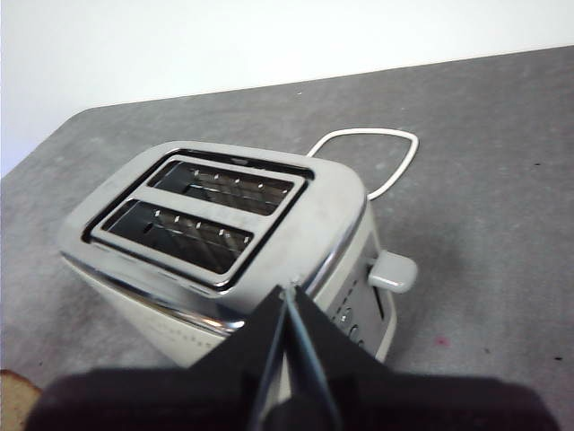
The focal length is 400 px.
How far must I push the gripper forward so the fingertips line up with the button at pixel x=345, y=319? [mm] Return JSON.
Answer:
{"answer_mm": 109}
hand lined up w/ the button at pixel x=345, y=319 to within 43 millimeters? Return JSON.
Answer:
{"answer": false}
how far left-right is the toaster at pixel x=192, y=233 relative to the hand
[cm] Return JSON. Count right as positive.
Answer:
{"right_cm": -8.2}
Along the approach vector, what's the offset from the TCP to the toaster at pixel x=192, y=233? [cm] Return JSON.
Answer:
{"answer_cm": 18.7}
